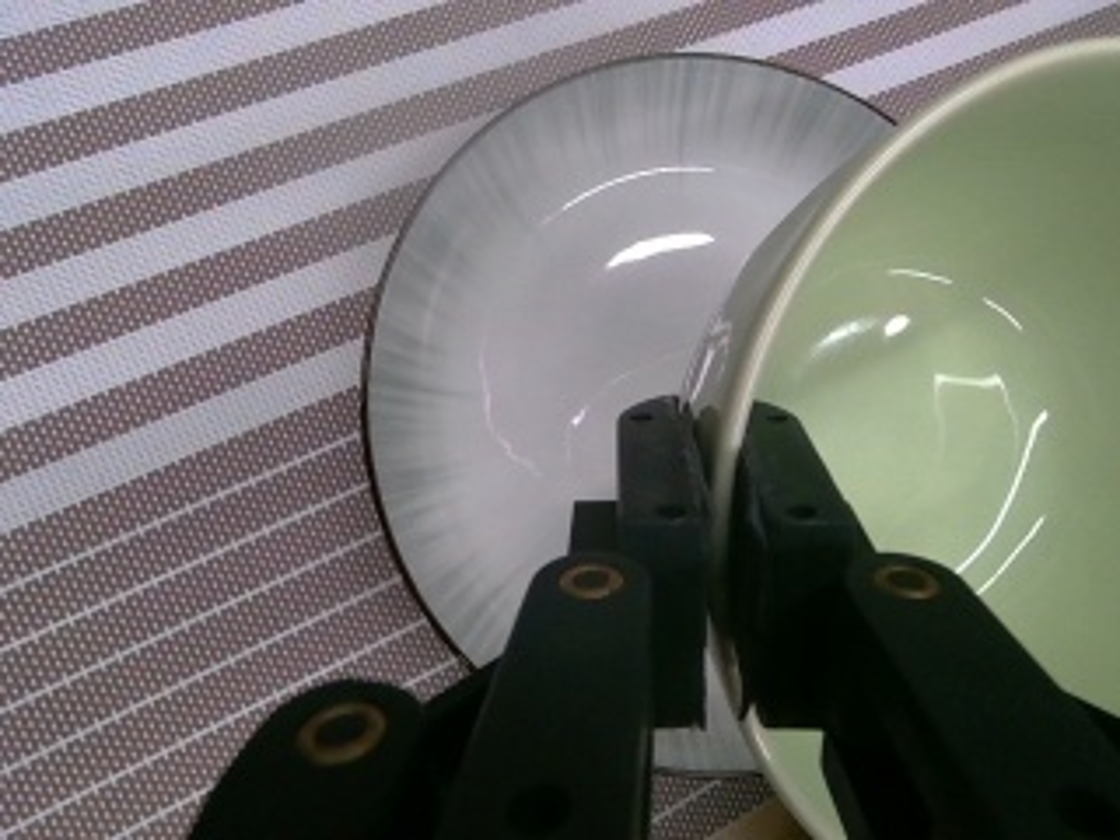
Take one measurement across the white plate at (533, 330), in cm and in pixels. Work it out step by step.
True span ≈ 14.5 cm
Opposite edges: (385, 526), (732, 60)
Span in pixels = √((732 − 385)² + (526 − 60)²) = 581 px
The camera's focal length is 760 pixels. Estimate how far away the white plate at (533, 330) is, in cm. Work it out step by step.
Distance from the camera = focal length × true span / span in pixels = 760 × 14.5 / 581 = 19.0 cm
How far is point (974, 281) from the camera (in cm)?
17.0
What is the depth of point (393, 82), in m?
0.209
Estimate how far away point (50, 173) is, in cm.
18.8
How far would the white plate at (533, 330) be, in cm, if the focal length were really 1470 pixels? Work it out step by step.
Distance from the camera = focal length × true span / span in pixels = 1470 × 14.5 / 581 = 36.7 cm
